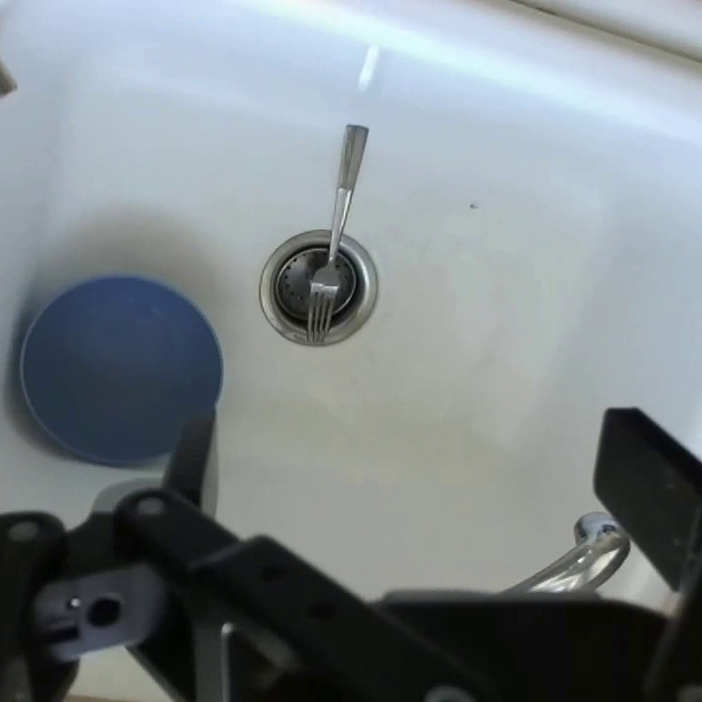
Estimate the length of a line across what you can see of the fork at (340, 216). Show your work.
Physical size ≈ 20.6 cm
Edges: (311, 342), (362, 125)
Size in pixels = √((362 − 311)² + (342 − 125)²) = 223 px
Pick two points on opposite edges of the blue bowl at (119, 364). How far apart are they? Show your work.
Physical size ≈ 16.3 cm
Edges: (52, 437), (184, 299)
Size in pixels = √((184 − 52)² + (437 − 299)²) = 191 px
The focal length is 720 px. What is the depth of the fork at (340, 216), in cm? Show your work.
Depth = focal length × physical size ÷ size in pixels = 720 × 20.6 ÷ 223 = 66.5 cm
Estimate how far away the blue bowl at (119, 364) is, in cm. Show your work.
Depth = focal length × physical size ÷ size in pixels = 720 × 16.3 ÷ 191 = 61.4 cm
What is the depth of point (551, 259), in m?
0.679
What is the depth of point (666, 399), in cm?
63.7
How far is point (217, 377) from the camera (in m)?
0.627
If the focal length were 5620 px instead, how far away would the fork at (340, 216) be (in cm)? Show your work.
Depth = focal length × physical size ÷ size in pixels = 5620 × 20.6 ÷ 223 = 519.2 cm
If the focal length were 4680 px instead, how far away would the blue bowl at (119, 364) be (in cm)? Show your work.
Depth = focal length × physical size ÷ size in pixels = 4680 × 16.3 ÷ 191 = 399.4 cm
